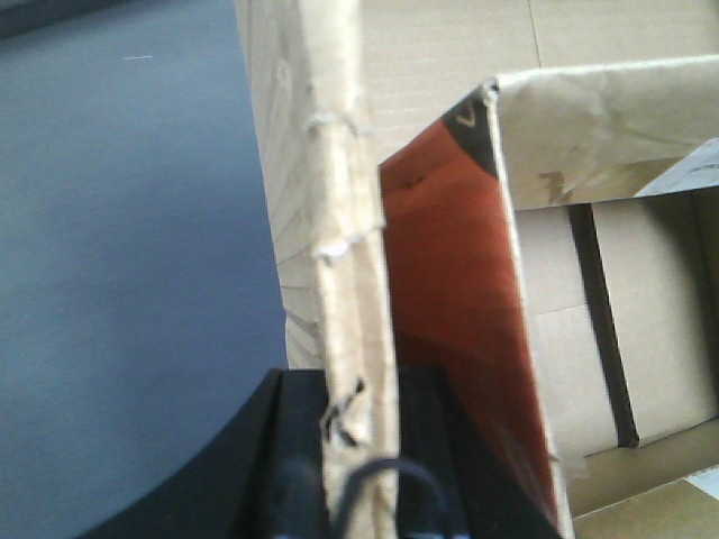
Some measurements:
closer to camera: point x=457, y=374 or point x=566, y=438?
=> point x=457, y=374
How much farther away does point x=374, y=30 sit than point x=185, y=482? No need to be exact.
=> 22 centimeters
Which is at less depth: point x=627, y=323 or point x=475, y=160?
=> point x=475, y=160
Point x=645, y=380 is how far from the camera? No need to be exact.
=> 29 centimeters
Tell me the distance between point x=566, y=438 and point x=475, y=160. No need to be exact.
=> 22 centimeters
